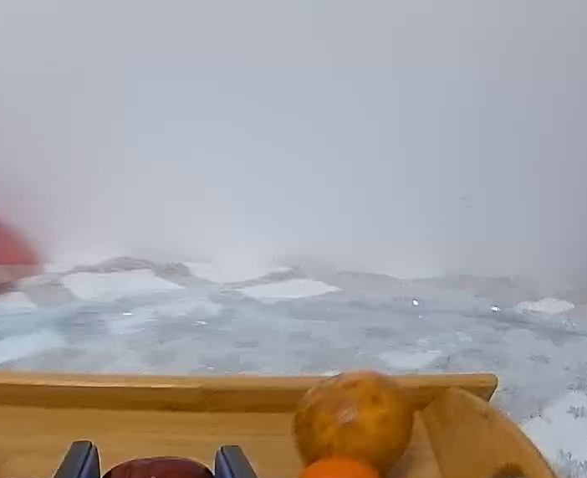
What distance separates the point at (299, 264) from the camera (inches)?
The camera is 25.7 in from the point at (299, 264).
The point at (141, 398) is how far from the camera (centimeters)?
The camera is 31.1 cm from the point at (141, 398).
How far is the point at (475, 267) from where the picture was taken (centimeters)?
Approximately 65.0 cm.
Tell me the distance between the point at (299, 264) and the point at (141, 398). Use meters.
Approximately 0.357 m.
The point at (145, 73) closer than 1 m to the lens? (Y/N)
Y
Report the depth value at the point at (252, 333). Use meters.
0.435 m from the camera.
